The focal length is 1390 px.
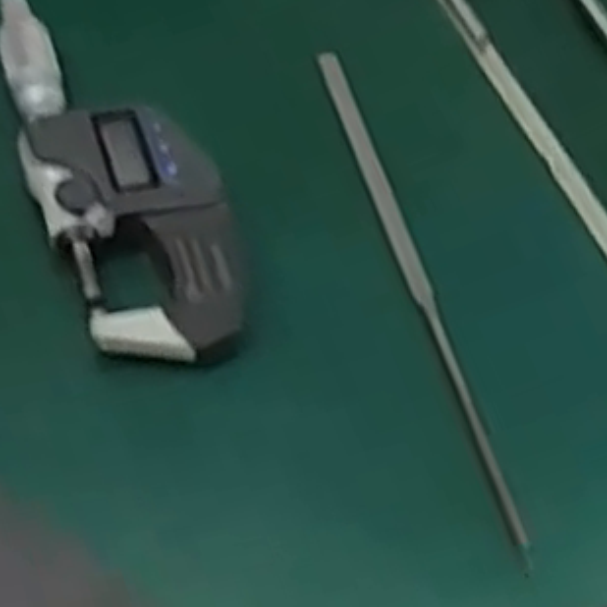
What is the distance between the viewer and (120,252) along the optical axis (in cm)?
42.3

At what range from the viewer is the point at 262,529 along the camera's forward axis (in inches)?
16.94

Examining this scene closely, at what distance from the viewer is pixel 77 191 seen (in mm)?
410

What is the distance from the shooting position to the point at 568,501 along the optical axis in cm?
45.0

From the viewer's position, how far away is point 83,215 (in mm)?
409

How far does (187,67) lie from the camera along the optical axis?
1.928 feet

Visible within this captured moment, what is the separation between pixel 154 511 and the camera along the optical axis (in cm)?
43.2

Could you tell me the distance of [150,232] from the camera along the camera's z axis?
424 millimetres

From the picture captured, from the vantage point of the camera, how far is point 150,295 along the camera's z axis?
407 millimetres
